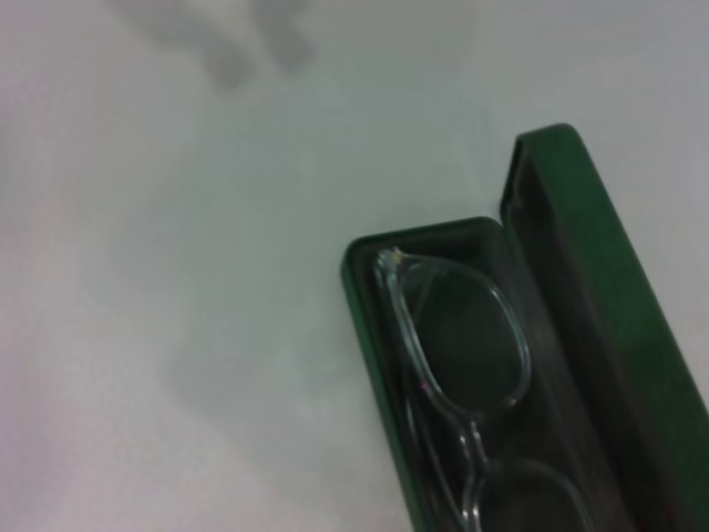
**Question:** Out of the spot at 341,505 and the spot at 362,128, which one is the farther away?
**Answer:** The spot at 362,128 is deeper.

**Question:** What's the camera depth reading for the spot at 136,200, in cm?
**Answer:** Close to 26.0 centimeters.

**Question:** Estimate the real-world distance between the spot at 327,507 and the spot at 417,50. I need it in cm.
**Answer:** Somewhere around 20.7 centimeters.

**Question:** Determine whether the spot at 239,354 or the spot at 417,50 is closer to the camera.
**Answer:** Closer: the spot at 239,354

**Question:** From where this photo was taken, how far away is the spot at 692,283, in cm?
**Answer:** Maybe 30.0 centimeters.

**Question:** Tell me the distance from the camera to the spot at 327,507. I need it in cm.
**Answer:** 23.3 centimeters.

